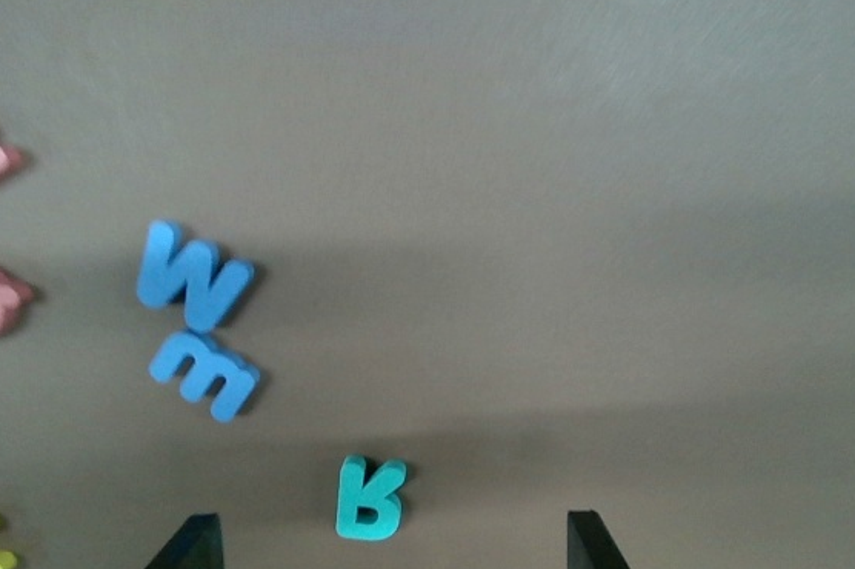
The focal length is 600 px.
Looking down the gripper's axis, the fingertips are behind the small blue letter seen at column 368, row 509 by 3 inches.
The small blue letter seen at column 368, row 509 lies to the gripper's left.
